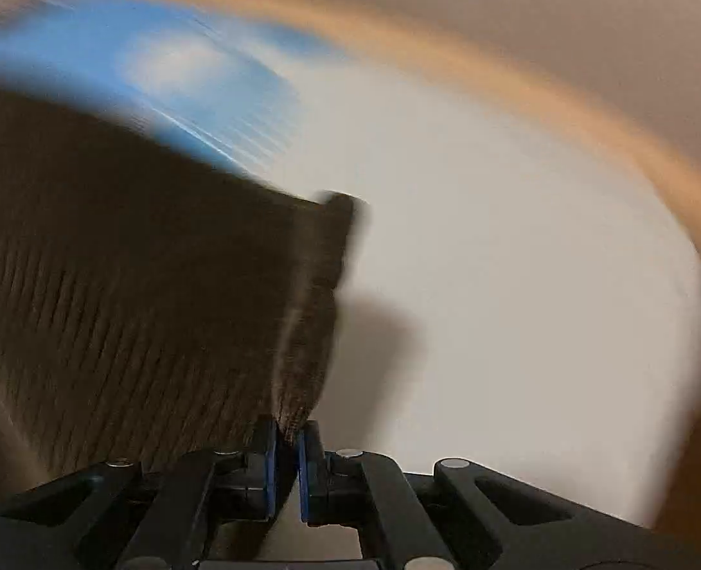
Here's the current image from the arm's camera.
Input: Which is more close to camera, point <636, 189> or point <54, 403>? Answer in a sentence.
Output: Weighing point <636, 189> against point <54, 403> for camera distance, the nearer is point <54, 403>.
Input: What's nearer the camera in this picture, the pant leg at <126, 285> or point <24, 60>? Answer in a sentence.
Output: Between the pant leg at <126, 285> and point <24, 60>, the one closer to the camera is the pant leg at <126, 285>.
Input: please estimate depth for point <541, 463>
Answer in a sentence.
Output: The distance between the lens and point <541, 463> is 22.3 cm.
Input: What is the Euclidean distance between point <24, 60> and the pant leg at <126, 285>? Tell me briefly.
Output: Straight-line distance, point <24, 60> to the pant leg at <126, 285>: 70.7 cm.
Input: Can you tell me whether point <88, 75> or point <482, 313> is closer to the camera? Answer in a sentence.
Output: Comparing how far point <88, 75> and point <482, 313> are from the camera, the nearer is point <482, 313>.
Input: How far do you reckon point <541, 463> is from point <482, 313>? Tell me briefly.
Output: Straight-line distance, point <541, 463> to point <482, 313>: 9.7 cm.
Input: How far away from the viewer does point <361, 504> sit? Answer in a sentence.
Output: The range from the camera to point <361, 504> is 8.5 cm.
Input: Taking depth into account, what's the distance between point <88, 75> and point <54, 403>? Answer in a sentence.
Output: Point <88, 75> and point <54, 403> are 52.7 cm apart.
